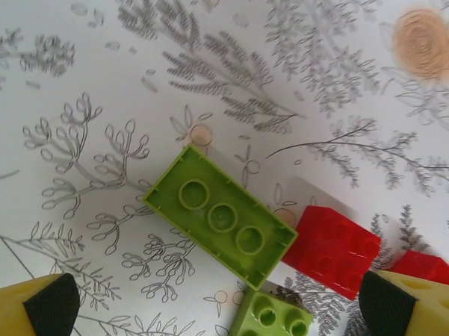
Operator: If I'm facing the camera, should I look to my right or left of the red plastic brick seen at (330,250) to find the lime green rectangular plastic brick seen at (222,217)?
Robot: Right
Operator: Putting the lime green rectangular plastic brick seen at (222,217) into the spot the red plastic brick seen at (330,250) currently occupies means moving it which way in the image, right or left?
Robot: Right
